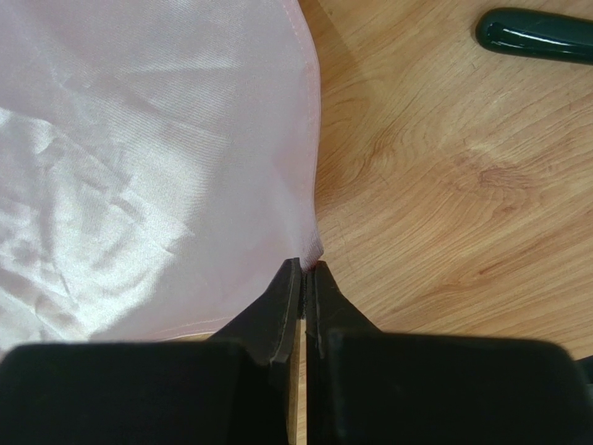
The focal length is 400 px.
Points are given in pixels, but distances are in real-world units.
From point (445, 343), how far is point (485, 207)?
16.7 cm

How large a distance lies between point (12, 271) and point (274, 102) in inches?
8.72

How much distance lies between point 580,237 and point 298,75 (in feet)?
0.48

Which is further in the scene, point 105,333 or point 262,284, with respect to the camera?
point 105,333

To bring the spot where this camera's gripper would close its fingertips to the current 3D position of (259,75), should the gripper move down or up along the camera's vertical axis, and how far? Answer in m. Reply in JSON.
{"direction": "up", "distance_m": 0.082}

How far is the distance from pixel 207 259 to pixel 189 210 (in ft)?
0.10

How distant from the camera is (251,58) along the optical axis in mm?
173

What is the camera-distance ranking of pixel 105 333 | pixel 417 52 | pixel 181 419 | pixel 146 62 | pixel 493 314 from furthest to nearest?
pixel 105 333, pixel 493 314, pixel 146 62, pixel 417 52, pixel 181 419

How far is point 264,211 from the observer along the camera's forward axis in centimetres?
20.7

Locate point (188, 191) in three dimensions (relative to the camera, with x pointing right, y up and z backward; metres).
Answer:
(-0.057, 0.016, -0.212)

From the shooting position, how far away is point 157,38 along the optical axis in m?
0.18

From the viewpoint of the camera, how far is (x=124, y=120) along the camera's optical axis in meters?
0.20

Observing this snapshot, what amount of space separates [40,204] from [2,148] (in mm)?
37

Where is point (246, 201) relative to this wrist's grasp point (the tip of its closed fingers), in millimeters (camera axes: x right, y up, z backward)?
(-28, 27, -57)

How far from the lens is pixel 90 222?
237mm

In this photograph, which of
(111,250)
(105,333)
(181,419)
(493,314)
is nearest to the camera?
(181,419)

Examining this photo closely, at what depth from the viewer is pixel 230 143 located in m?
0.20

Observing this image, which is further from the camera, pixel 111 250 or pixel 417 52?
pixel 111 250

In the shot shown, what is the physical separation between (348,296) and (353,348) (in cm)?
19.2

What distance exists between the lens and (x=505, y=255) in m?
0.19

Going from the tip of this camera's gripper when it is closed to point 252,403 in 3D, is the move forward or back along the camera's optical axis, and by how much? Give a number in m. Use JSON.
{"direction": "back", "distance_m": 0.101}

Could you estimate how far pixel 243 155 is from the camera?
7.71 inches

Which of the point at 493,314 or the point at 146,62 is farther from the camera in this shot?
the point at 493,314

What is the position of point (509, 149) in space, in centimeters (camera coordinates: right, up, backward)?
(9.1, 3.1, -16.8)

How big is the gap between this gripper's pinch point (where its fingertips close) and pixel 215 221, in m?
0.08

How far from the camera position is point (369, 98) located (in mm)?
172

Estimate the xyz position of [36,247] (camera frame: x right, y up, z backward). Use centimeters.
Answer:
(-16.6, -1.6, -25.5)
